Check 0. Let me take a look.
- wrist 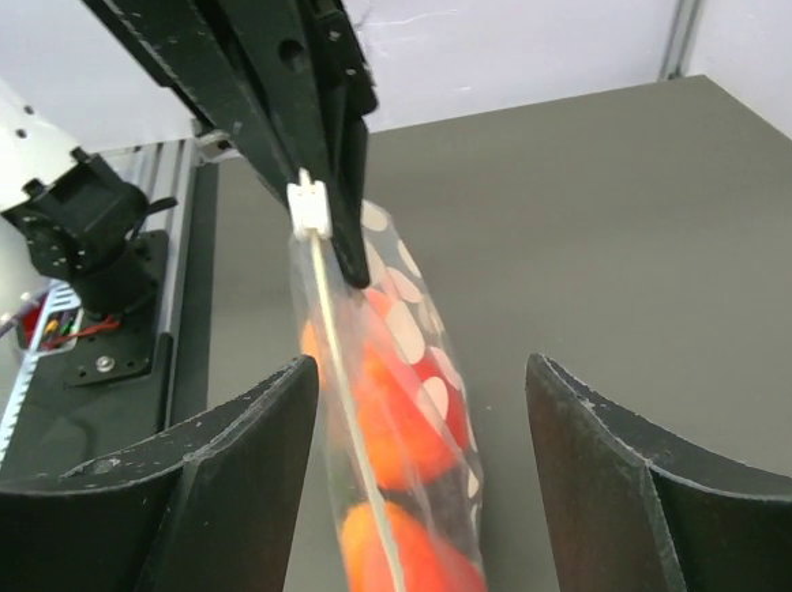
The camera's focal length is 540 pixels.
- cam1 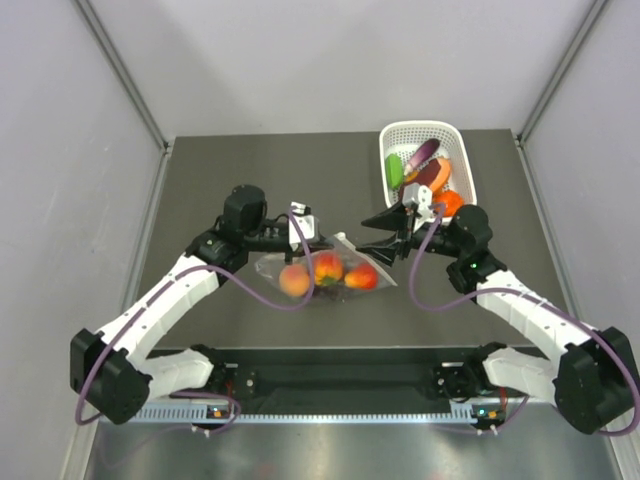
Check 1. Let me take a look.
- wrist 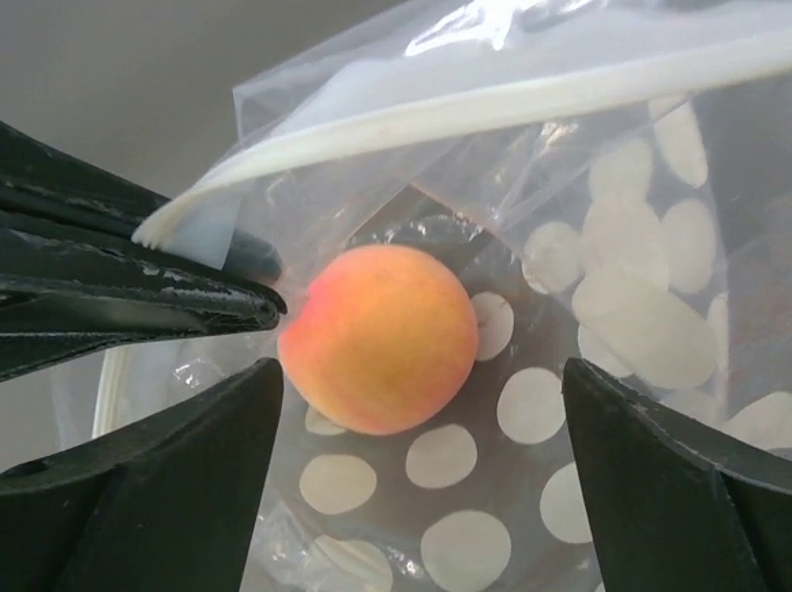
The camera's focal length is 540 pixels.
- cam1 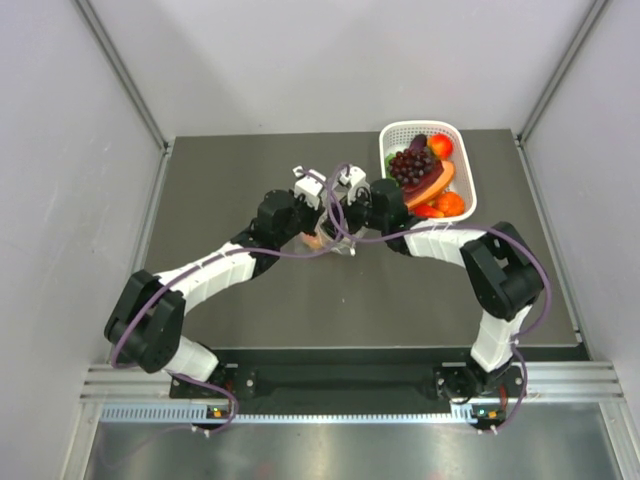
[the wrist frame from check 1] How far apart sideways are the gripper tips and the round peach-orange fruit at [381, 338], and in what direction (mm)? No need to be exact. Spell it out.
left by sixteen millimetres
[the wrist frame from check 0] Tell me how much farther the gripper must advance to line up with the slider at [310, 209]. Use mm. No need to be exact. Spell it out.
thirty-five millimetres
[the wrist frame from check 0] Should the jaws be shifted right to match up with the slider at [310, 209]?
no
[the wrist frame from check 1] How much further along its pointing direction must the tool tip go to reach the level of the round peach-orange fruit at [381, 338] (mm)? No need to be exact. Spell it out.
thirty-three millimetres
